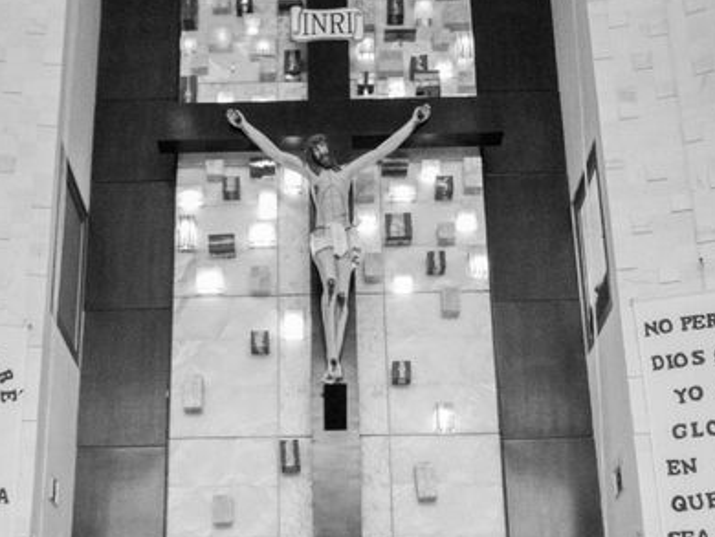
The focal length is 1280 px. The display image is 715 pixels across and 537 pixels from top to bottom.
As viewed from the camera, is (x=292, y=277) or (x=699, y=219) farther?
(x=292, y=277)

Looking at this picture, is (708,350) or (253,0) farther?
(253,0)

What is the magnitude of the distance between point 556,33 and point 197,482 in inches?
166

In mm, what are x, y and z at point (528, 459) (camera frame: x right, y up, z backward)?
(1119, -1245, -8289)

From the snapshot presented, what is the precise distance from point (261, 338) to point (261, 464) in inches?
33.7

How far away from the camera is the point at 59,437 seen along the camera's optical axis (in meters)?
7.84

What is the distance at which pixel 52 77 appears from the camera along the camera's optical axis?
804 cm

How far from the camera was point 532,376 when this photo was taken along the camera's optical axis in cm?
854

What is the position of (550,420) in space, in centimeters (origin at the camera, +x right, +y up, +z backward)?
(128, -101, -840)

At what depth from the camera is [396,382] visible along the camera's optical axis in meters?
8.49

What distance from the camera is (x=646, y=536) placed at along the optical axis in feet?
21.9

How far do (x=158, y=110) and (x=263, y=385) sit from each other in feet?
7.38

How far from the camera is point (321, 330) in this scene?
857cm

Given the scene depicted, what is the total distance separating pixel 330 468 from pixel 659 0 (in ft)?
11.9

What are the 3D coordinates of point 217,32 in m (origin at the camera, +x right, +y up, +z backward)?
(-1.04, 1.76, -9.59)

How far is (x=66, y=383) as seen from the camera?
8.14 m

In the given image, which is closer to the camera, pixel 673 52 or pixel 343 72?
pixel 673 52

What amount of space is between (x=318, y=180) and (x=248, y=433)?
1.74 metres

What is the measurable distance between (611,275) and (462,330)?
1439 mm

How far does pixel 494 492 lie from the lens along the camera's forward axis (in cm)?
817

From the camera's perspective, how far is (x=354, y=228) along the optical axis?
28.0 ft
